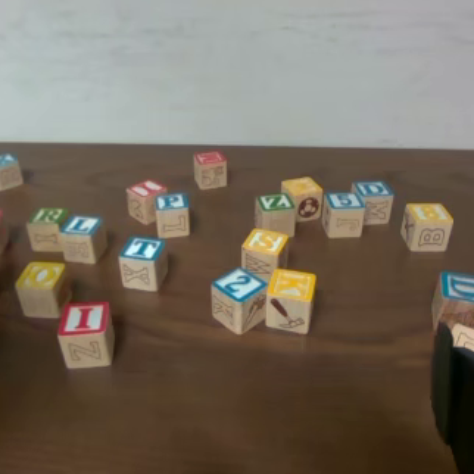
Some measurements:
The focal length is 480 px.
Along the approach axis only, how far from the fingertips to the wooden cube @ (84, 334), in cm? About 17.1 cm along the axis.
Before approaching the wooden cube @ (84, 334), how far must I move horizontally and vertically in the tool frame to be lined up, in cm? To line the gripper up with the wooden cube @ (84, 334) in its own frame, it should move 6.7 cm to the left and 11.6 cm down.
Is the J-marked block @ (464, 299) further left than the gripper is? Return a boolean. False
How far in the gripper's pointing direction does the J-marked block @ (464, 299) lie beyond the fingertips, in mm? About 197 mm.
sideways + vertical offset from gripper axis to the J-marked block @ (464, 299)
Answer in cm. Move 18.2 cm to the right and 10.7 cm down.
